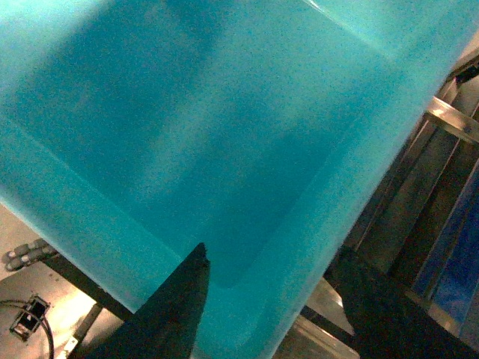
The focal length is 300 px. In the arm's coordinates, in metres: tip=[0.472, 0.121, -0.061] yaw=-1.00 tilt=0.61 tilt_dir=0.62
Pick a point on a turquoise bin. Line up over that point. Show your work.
Turquoise bin: at (238, 126)
Spot straight below the gripper: (266, 231)
Offset right in the image ≈ -0.018 m
Offset up in the image ≈ 0.066 m
Image right, in the arm's axes = (cos(yaw), sin(yaw)) = (cos(-1.00), sin(-1.00)) = (0.540, -0.841)
Image up, in the arm's axes = (-sin(yaw), cos(yaw)) = (0.841, 0.540)
Move = offset right × image right + offset up × image up = -0.018 × (0.540, -0.841) + 0.066 × (0.841, 0.540) = (0.046, 0.051) m
Goal = tip + move = (0.472, 0.121) + (0.046, 0.051) = (0.518, 0.172) m
Length of the move = √(0.046² + 0.051²) = 0.069 m
Already lined up (within 0.02 m)? 0.069 ≥ 0.02, so no
